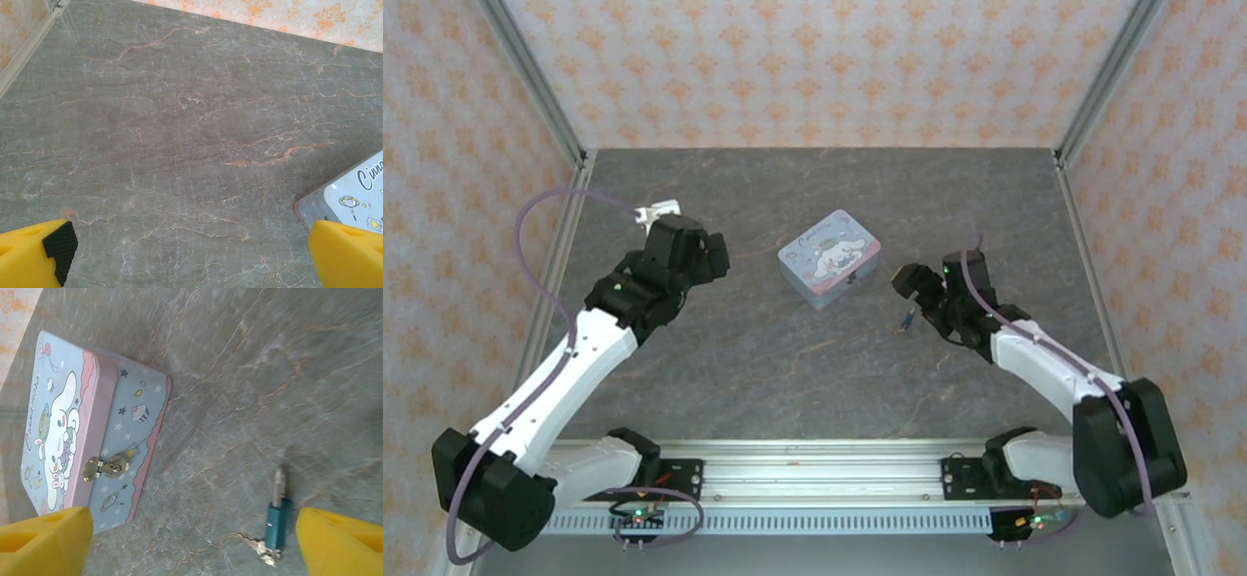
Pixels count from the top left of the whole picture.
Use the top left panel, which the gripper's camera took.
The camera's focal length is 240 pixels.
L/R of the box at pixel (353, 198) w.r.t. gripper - right
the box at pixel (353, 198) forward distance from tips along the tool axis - 13.6 centimetres
